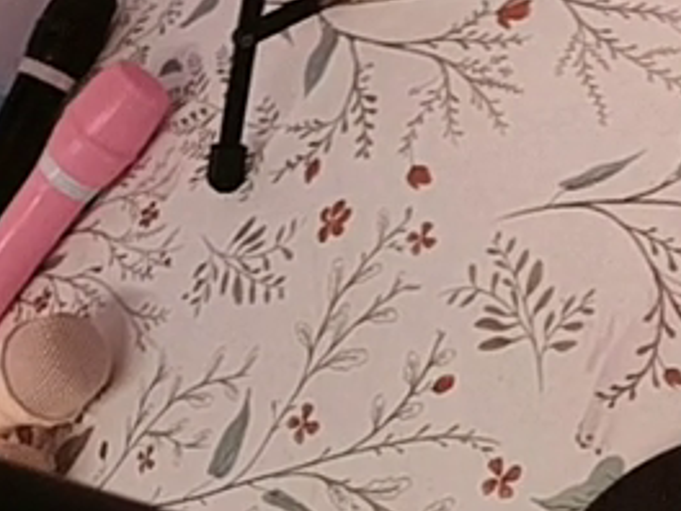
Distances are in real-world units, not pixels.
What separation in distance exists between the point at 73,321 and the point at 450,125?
18.1 centimetres

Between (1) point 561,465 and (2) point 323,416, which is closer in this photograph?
(1) point 561,465

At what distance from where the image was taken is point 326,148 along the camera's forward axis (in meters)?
0.358

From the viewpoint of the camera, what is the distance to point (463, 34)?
33.4cm

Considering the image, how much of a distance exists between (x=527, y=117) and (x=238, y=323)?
0.452 ft

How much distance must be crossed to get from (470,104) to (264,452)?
14.6 cm

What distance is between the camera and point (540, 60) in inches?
11.91

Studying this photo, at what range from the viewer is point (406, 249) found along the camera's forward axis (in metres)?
0.305

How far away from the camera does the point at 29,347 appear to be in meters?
0.363

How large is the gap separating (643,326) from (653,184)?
0.149 ft

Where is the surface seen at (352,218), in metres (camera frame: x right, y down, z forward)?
(0.004, -0.014, 0.329)

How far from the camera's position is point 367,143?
0.342 metres

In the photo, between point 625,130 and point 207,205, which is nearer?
point 625,130

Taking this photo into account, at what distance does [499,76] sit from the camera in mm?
312

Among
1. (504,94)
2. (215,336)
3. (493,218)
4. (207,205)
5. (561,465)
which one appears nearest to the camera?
(561,465)

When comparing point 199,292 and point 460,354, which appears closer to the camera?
point 460,354

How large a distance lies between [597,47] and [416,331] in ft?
0.378

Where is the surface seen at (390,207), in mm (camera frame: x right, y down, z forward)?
(18, -17, 319)

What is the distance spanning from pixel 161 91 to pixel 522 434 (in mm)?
274

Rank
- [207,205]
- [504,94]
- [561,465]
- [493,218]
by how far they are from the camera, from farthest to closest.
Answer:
[207,205] > [504,94] > [493,218] > [561,465]

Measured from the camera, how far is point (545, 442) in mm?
239

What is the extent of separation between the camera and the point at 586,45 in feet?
0.957

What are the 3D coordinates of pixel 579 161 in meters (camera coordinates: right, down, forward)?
(0.075, -0.031, 0.273)
